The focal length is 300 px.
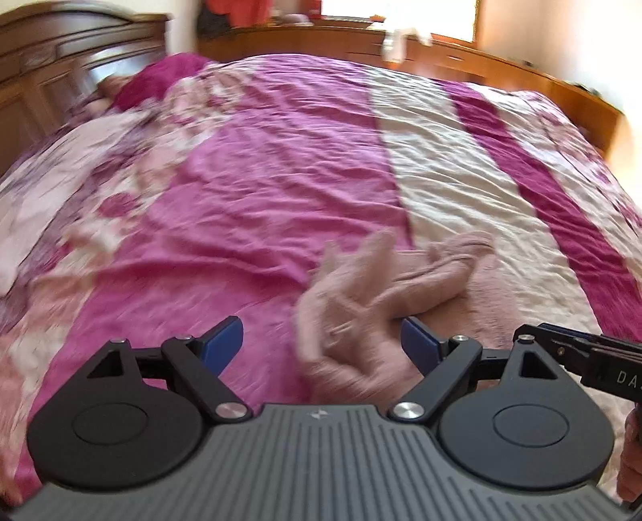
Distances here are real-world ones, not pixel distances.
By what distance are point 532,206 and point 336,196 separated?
0.394 metres

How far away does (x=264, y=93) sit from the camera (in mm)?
883

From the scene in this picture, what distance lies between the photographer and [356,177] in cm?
53.6

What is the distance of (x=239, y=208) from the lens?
1.473 ft

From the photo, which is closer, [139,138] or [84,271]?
[84,271]

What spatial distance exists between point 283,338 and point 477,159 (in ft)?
2.015

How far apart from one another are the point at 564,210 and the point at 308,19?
248.7 cm

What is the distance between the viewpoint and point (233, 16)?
1.701 metres

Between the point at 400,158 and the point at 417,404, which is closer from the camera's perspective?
the point at 417,404

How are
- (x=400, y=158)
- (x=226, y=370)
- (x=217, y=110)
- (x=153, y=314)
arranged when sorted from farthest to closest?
(x=217, y=110) → (x=400, y=158) → (x=153, y=314) → (x=226, y=370)

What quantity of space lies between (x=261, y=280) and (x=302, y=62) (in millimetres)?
1105

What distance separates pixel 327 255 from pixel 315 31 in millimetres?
2183

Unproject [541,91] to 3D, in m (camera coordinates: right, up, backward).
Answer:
(1.703, 1.237, -1.592)

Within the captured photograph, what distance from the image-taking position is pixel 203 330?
0.290 m

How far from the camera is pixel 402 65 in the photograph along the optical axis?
1.875m

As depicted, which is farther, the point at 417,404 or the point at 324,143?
the point at 324,143

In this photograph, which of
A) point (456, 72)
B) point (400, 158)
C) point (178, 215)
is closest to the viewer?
point (178, 215)

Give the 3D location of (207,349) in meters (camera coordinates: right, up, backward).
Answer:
(-0.042, -0.036, -0.101)

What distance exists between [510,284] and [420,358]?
1.019 ft

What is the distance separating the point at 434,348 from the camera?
0.333ft

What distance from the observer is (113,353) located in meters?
0.078

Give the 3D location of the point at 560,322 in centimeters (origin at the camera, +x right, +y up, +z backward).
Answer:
(31.1, -9.2, -28.9)

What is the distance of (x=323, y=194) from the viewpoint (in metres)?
0.483
